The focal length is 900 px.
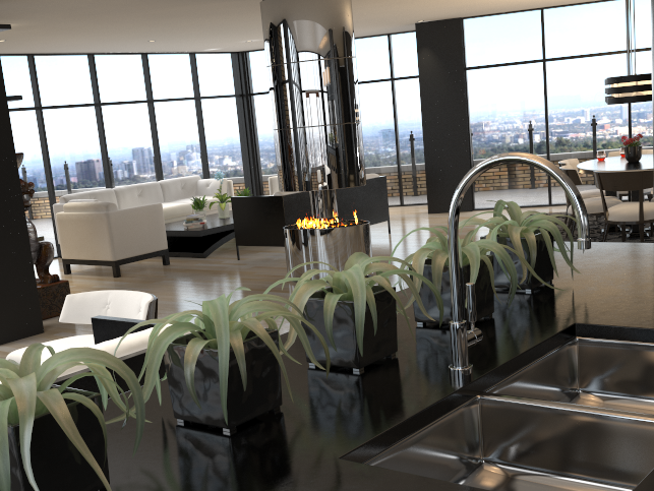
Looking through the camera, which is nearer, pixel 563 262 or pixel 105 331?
pixel 563 262

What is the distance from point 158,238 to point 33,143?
2.78 metres

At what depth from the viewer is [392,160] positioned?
48.4ft

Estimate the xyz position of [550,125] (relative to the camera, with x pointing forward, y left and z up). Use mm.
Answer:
(12809, -3149, 1681)

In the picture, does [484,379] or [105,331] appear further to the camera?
[105,331]

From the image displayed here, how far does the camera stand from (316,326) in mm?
1845

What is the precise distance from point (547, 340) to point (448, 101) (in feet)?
37.5

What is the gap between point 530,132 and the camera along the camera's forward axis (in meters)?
12.9

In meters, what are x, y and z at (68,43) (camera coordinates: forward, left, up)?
(11.17, 3.18, 2.48)

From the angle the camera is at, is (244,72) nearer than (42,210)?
No

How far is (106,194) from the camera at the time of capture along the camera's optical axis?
496 inches

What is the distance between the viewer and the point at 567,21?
41.1ft

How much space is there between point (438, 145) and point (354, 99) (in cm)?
496

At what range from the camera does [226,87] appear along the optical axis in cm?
1495

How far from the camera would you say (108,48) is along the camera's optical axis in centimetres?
1232

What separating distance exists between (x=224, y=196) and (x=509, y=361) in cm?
1045

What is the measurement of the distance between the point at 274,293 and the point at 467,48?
6.15 metres

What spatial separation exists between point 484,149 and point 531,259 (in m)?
11.0

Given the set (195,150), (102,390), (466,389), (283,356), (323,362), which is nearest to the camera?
(102,390)

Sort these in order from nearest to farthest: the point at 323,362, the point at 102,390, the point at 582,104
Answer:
the point at 102,390, the point at 323,362, the point at 582,104

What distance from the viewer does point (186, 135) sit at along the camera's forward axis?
14265mm

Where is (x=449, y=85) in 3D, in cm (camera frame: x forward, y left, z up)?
(1301, -174, 227)

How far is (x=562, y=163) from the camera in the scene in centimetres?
1024
